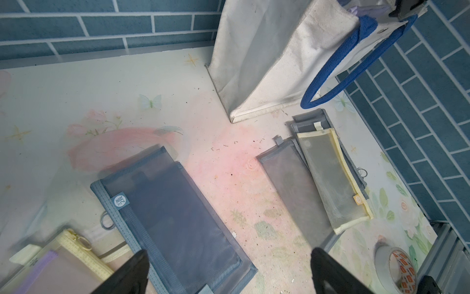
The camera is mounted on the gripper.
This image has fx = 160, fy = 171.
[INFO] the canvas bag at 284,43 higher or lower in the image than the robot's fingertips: higher
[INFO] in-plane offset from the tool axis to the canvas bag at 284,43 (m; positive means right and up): [0.077, 0.117]
